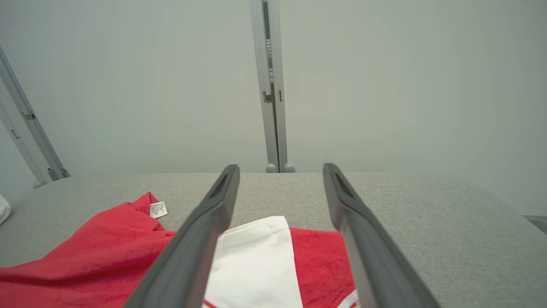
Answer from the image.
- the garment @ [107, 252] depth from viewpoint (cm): 23.1
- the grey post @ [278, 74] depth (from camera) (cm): 63.9
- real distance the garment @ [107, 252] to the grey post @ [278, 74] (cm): 57.5
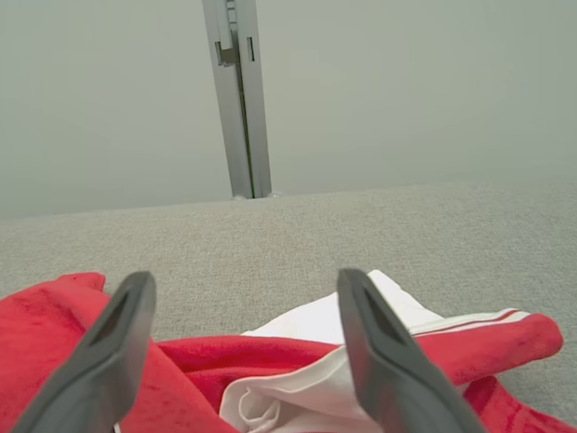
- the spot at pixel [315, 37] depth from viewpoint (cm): 71.5
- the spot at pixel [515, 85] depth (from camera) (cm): 74.4
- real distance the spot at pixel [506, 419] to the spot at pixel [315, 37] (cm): 61.7
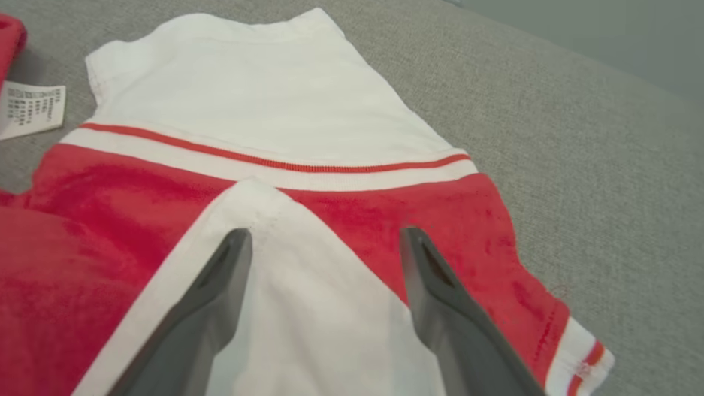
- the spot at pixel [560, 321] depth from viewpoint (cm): 13.1
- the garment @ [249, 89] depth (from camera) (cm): 16.7
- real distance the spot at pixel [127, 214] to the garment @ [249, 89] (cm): 7.9
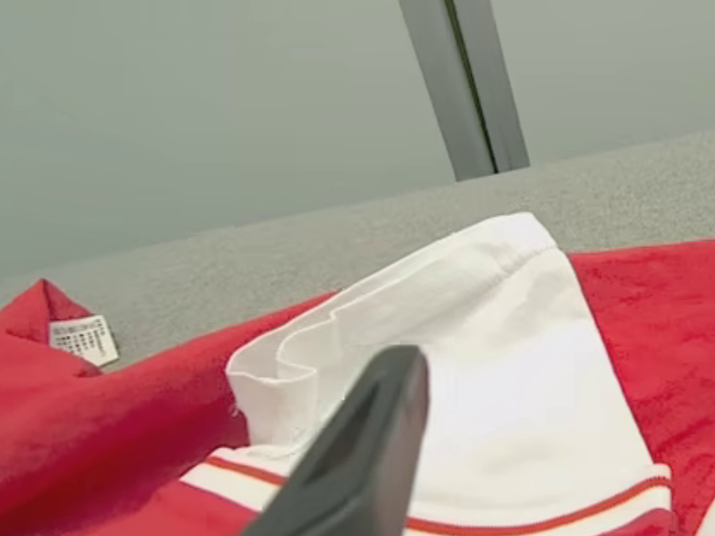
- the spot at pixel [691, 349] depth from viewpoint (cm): 25.4
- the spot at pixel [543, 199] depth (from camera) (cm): 43.2
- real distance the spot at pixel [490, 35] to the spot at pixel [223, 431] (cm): 53.0
